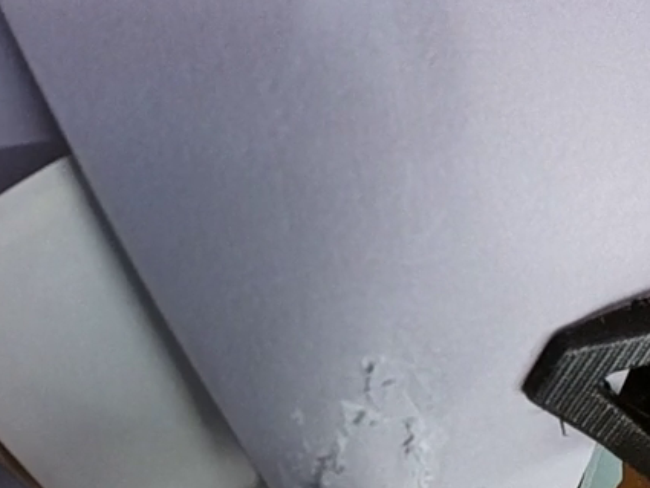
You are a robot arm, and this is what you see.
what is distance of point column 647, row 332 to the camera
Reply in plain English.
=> The distance between the lens and point column 647, row 332 is 3.4 inches.
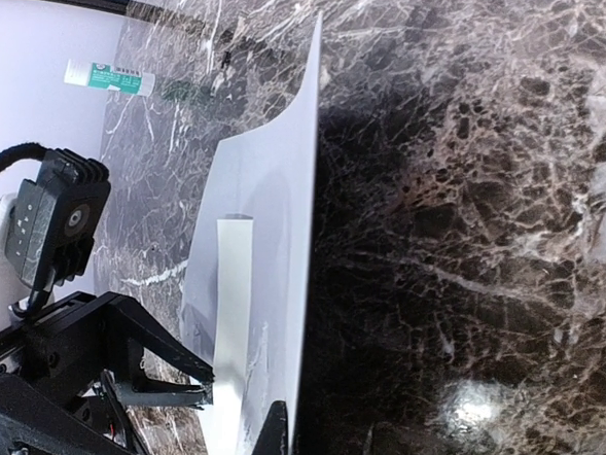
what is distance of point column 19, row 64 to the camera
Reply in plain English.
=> The distance between the lens and point column 19, row 64 is 19.0 inches.
